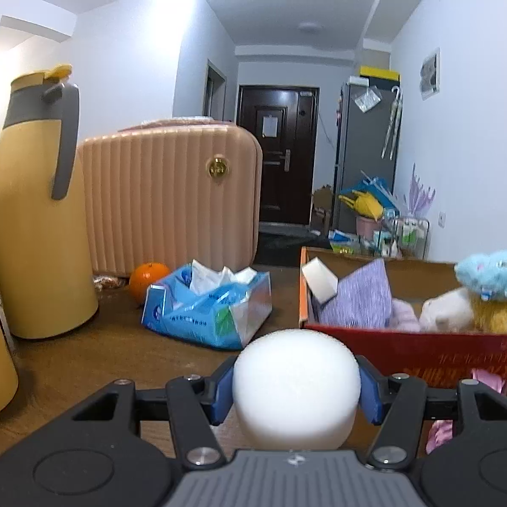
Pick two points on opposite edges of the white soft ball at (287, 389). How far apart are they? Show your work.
Physical size: about 4.8 cm
Edge pixels: (233, 389), (360, 389)
Apparent size = 360 - 233 = 127 px
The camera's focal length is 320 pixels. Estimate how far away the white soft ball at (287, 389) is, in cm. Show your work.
Depth = focal length * physical size / apparent size = 320 * 4.8 / 127 = 12.1 cm
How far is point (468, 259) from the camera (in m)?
0.31
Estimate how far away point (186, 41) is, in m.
2.10
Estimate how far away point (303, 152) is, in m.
4.42
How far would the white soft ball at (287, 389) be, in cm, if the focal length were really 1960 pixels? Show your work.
Depth = focal length * physical size / apparent size = 1960 * 4.8 / 127 = 74.1 cm
